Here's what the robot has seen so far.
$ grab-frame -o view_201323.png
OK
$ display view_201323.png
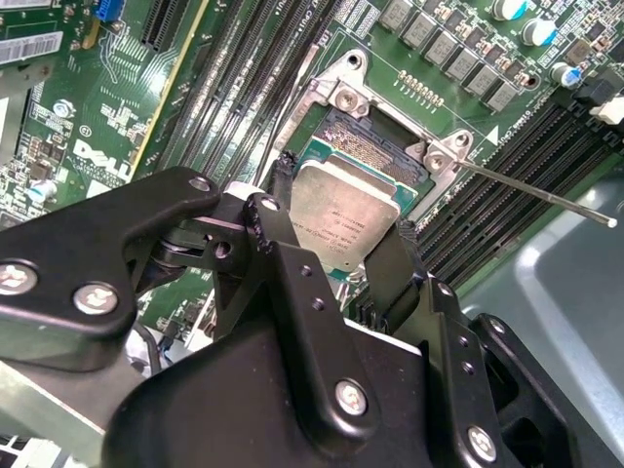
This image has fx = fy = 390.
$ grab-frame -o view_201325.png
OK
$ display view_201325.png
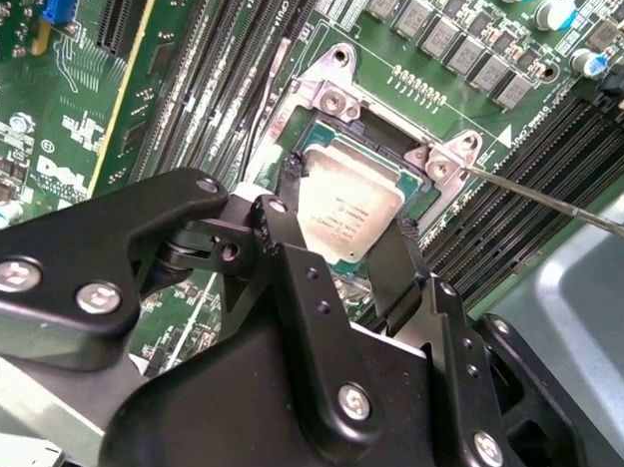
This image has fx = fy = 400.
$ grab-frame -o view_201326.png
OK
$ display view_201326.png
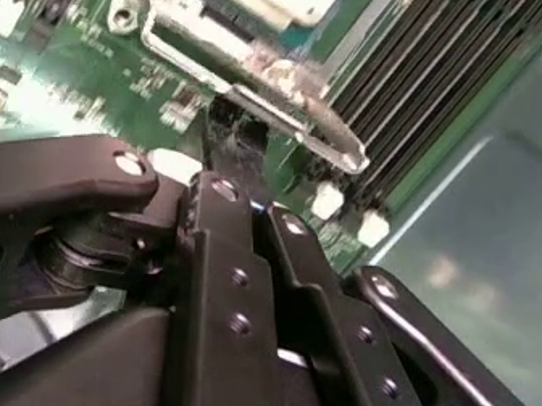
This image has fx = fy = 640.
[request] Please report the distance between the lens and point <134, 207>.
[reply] Its depth is about 10.9 cm.
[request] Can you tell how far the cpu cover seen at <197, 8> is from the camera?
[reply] I'd say 18.6 cm.
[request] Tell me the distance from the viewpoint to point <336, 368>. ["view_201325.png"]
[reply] Somewhere near 6.6 cm.
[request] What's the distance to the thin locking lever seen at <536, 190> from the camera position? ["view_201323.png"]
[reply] Close to 12.1 cm.
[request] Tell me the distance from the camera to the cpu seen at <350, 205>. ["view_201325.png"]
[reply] Close to 15.3 cm.
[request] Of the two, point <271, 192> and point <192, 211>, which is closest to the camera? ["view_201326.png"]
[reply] Going with point <192, 211>.
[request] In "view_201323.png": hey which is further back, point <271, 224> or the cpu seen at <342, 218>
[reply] That's the cpu seen at <342, 218>.
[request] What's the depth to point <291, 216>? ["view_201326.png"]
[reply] 13.7 cm from the camera.
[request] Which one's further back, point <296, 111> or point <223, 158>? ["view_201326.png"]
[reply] My answer is point <296, 111>.
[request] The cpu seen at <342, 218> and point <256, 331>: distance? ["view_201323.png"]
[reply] Straight line: 8.1 cm.
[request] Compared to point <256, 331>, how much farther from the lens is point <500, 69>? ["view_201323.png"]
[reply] About 7.2 cm further away.
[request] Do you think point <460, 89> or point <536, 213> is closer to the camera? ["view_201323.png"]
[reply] Point <460, 89> is the nearer one.
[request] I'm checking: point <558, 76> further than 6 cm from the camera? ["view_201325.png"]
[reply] yes
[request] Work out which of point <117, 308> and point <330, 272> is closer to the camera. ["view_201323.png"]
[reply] That's point <117, 308>.
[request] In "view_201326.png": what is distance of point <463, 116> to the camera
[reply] 22.5 cm from the camera.
